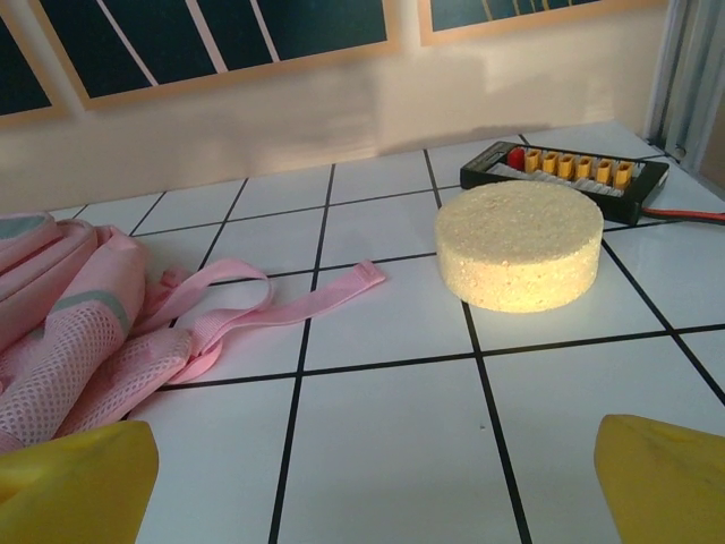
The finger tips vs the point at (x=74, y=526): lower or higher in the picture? higher
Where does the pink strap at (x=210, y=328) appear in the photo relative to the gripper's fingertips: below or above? above
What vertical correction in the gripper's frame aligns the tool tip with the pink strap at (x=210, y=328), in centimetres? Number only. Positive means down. 7.8
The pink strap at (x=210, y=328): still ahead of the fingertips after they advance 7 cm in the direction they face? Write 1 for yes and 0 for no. 1
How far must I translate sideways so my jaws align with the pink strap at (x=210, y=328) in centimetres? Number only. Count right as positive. -9.6
